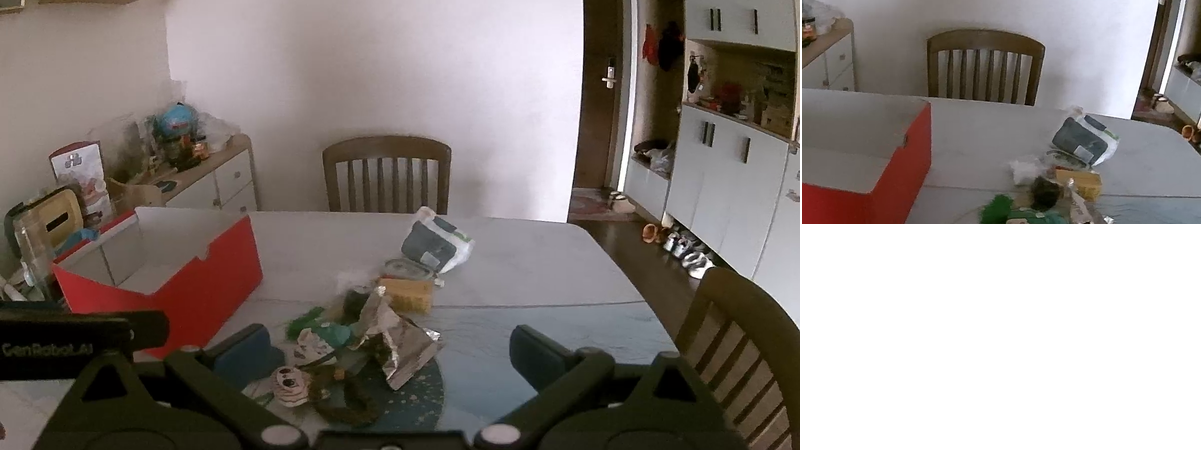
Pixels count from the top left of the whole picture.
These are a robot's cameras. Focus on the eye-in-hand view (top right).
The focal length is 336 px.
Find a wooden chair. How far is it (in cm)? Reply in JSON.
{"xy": [983, 67], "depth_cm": 128.1}
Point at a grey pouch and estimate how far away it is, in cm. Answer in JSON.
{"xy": [1083, 141], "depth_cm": 54.0}
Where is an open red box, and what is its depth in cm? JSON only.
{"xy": [819, 200], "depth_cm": 30.1}
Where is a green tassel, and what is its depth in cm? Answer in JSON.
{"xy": [996, 212], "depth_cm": 42.8}
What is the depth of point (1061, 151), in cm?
54.6
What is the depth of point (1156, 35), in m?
2.715
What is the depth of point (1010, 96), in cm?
133.0
